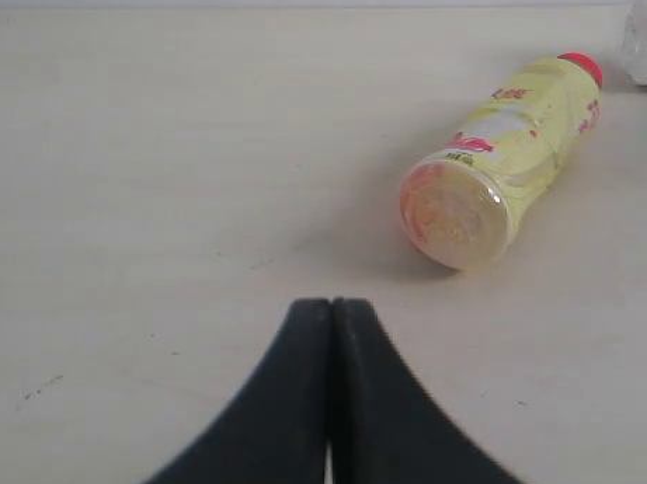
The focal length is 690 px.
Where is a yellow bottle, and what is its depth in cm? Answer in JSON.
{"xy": [468, 194], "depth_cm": 32.5}
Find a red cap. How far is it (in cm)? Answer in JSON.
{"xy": [577, 58], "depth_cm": 48.0}
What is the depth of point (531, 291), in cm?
36.2
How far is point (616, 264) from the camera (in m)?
0.380
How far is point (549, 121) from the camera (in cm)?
38.6
